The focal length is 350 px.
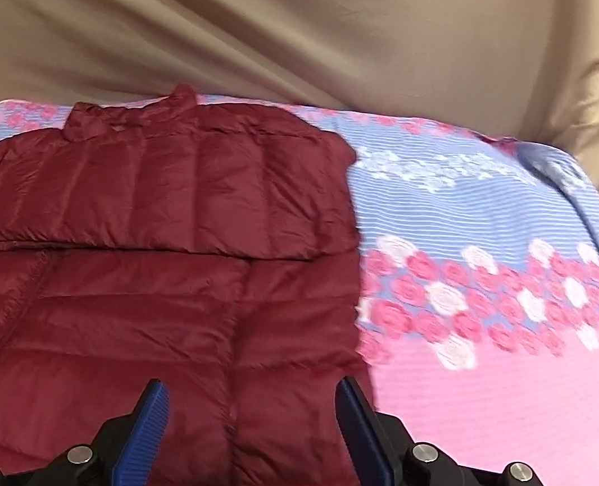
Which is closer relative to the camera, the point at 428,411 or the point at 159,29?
the point at 428,411

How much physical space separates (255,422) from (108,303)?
0.127m

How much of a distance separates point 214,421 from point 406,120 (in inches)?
20.52

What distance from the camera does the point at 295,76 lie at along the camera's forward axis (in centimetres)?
48.1

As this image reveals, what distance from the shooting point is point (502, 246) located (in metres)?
0.360

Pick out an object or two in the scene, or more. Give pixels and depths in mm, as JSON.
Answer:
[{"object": "beige curtain", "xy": [251, 7], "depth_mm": 395}, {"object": "dark red quilted jacket", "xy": [116, 316], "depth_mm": 197}]

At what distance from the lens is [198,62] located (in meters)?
0.451

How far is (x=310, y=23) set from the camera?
418mm

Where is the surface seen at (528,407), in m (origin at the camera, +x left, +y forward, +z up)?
(-0.190, 0.212, -0.119)

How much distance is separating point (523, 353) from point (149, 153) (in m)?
0.391

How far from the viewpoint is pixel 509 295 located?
309 mm

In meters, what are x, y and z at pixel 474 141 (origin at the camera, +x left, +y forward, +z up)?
(-0.293, 0.514, 0.177)

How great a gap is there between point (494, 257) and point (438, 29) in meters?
0.343

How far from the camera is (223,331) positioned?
0.206 metres

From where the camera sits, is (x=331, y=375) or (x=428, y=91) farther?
(x=428, y=91)

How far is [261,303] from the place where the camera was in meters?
0.230

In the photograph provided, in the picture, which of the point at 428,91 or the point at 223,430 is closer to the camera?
the point at 223,430

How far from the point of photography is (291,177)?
0.306m
